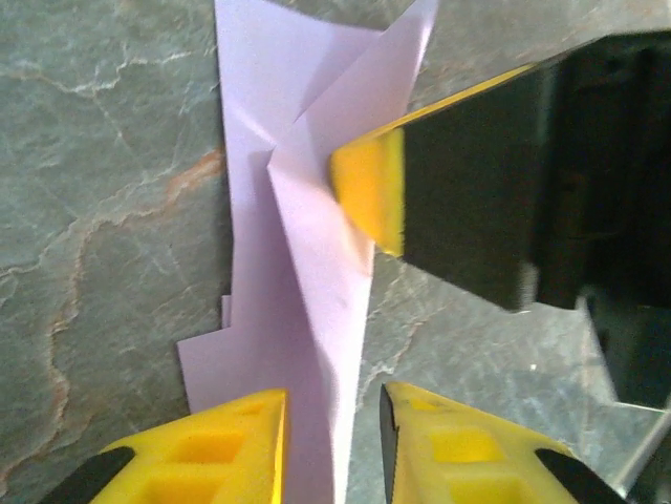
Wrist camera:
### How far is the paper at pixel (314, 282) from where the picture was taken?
around 12.6 centimeters

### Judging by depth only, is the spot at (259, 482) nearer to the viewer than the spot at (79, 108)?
yes

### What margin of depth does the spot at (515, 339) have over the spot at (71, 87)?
around 9.2 centimeters

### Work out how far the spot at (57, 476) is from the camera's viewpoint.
around 8.4 centimeters

